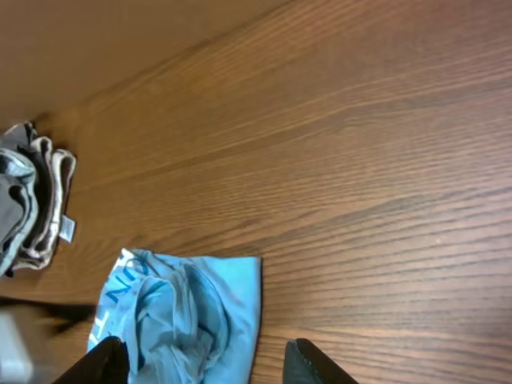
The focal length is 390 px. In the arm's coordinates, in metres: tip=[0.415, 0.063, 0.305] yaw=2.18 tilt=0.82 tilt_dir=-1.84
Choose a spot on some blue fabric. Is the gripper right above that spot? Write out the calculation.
Blue fabric: at (179, 305)
Going straight down, the gripper lands at: (403, 304)
Error right in the picture ≈ -0.210 m
Error up in the picture ≈ -0.005 m
Picture right, in the arm's axes = (cos(yaw), sin(yaw)) = (cos(2.18), sin(2.18)) = (-0.572, 0.820)
Picture up, in the arm's axes = (-sin(yaw), cos(yaw)) = (-0.820, -0.572)
Move = error right * picture right + error up * picture up = -0.210 * (-0.572, 0.820) + (-0.005) * (-0.820, -0.572) = (0.124, -0.169) m
Target = tip + move = (0.415, 0.063) + (0.124, -0.169) = (0.539, -0.106) m
Distance to move = sqrt(0.124^2 + (-0.169)^2) = 0.210 m
Lined up (within 0.02 m)? 0.210 >= 0.02, so no
